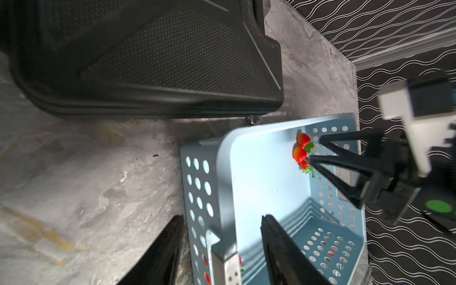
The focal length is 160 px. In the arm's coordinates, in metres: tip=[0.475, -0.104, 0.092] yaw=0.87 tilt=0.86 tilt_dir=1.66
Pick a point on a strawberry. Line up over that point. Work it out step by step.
Strawberry: at (300, 153)
Spot straight below the gripper: (225, 226)
Gap right in the picture ≈ 0.228 m
Gap up in the picture ≈ 0.040 m
Picture right, in the arm's axes = (cos(yaw), sin(yaw)) = (cos(0.87), sin(0.87)) = (0.645, 0.764)
Picture up, in the arm's axes = (-sin(yaw), cos(yaw)) = (-0.764, 0.645)
Move = gap right × picture right + gap up × picture up = 0.228 × (0.645, 0.764) + 0.040 × (-0.764, 0.645) = (0.116, 0.200) m
New position = tip + move = (0.475, -0.104) + (0.116, 0.200) = (0.591, 0.096) m
Length of the move = √(0.116² + 0.200²) = 0.231 m
Lined up to begin with (within 0.02 m)? 0.231 ≥ 0.02, so no
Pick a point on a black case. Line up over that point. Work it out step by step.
Black case: at (113, 58)
Spot straight below the gripper: (225, 226)
Gap right in the picture ≈ -0.059 m
Gap up in the picture ≈ 0.082 m
Picture right, in the arm's axes = (cos(yaw), sin(yaw)) = (cos(0.87), sin(0.87)) = (0.645, 0.764)
Picture up, in the arm's axes = (-sin(yaw), cos(yaw)) = (-0.764, 0.645)
Move = gap right × picture right + gap up × picture up = -0.059 × (0.645, 0.764) + 0.082 × (-0.764, 0.645) = (-0.101, 0.008) m
New position = tip + move = (0.475, -0.104) + (-0.101, 0.008) = (0.374, -0.096) m
Length of the move = √((-0.101)² + 0.008²) = 0.101 m
Lined up to begin with (within 0.02 m)? 0.101 ≥ 0.02, so no
